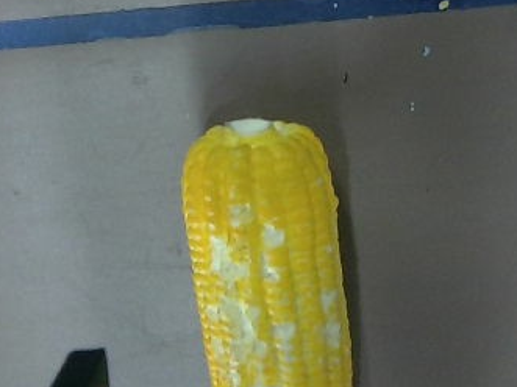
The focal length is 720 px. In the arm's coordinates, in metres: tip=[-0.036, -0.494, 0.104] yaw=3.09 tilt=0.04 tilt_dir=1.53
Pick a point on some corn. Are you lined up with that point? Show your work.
Corn: at (258, 188)
Spot straight below the gripper: (309, 258)
Error right in the image ~ -0.015 m
Error up in the image ~ 0.023 m
Image right, in the arm's axes = (cos(yaw), sin(yaw)) = (cos(3.09), sin(3.09)) = (-0.999, 0.052)
Image up, in the arm's axes = (-sin(yaw), cos(yaw)) = (-0.052, -0.999)
Move = error right * image right + error up * image up = -0.015 * (-0.999, 0.052) + 0.023 * (-0.052, -0.999) = (0.014, -0.024) m
Goal = tip + move = (-0.036, -0.494) + (0.014, -0.024) = (-0.022, -0.518) m
Distance to move = sqrt(0.014**2 + (-0.024)**2) = 0.028 m
Lined up (within 0.02 m)? 0.028 >= 0.02, so no
